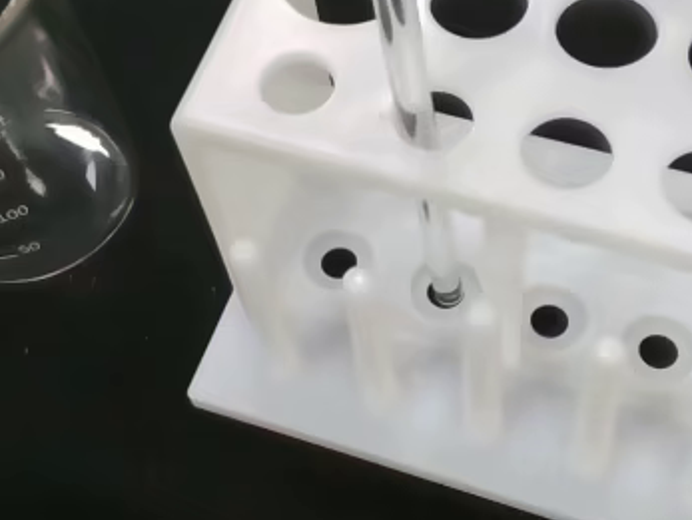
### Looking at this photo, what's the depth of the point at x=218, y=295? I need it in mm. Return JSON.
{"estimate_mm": 336}

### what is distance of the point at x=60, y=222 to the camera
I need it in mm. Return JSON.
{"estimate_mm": 326}

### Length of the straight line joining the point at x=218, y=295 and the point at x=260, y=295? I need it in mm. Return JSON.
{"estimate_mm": 63}

